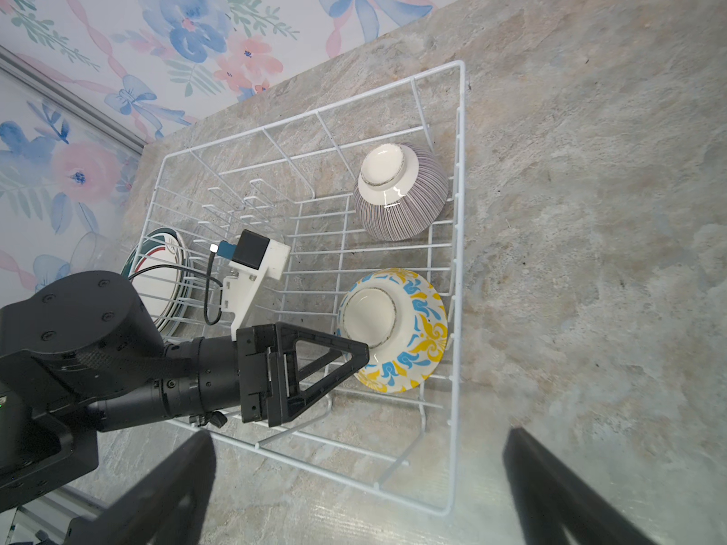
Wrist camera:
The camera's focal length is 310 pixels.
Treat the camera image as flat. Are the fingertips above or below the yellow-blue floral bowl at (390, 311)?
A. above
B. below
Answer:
B
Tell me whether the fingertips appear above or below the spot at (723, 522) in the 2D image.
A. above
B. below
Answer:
A
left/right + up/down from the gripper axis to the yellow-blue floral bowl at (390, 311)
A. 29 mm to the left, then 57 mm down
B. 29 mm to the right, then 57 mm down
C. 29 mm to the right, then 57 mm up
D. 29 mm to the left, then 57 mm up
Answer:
B
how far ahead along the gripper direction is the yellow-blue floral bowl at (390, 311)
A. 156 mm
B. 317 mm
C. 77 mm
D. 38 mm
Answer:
A
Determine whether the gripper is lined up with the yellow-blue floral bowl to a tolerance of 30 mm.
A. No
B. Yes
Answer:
A
